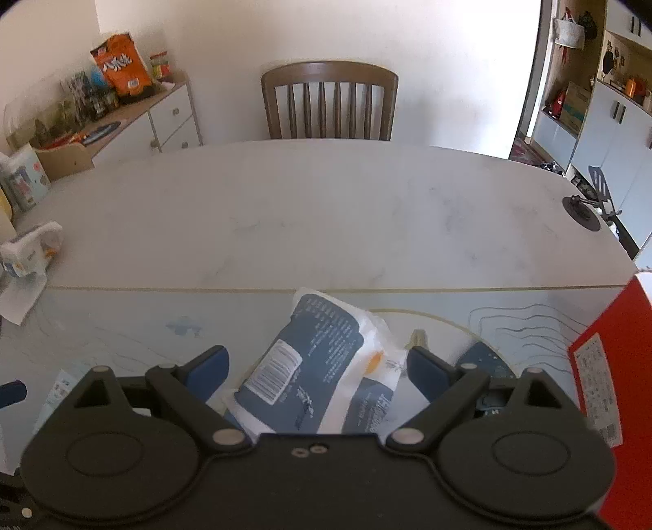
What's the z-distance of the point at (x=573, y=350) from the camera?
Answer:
201 mm
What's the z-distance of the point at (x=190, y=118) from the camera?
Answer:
937 mm
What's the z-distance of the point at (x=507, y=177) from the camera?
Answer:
394 mm
